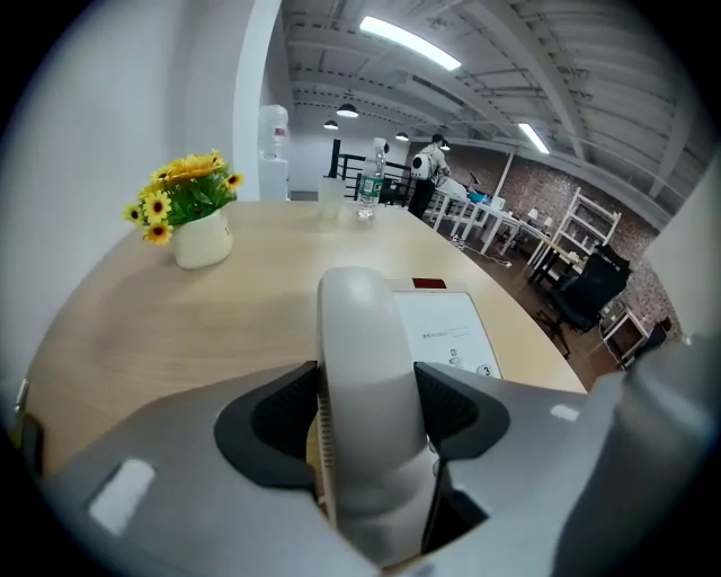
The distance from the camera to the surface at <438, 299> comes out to 15.4 centimetres.
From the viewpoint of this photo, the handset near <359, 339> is 8.8 centimetres away.
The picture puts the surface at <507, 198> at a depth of 323.2 centimetres.
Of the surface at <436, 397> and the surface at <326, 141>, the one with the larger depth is the surface at <326, 141>.
